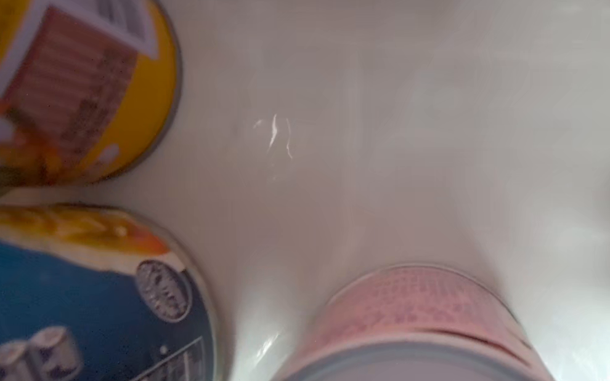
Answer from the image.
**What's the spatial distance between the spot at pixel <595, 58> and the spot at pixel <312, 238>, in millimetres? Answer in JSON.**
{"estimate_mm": 100}

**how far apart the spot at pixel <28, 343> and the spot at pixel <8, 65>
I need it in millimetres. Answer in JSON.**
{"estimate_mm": 48}

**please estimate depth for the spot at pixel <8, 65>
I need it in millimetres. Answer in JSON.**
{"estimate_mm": 94}

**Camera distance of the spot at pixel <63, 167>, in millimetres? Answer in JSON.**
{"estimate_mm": 120}

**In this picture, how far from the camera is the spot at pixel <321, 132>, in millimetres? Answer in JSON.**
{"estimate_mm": 130}

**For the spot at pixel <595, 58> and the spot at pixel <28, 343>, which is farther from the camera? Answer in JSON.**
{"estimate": "spot at pixel <595, 58>"}

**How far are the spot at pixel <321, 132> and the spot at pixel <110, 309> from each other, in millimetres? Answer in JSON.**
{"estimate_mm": 68}

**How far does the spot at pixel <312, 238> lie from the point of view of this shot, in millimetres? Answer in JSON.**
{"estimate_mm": 132}

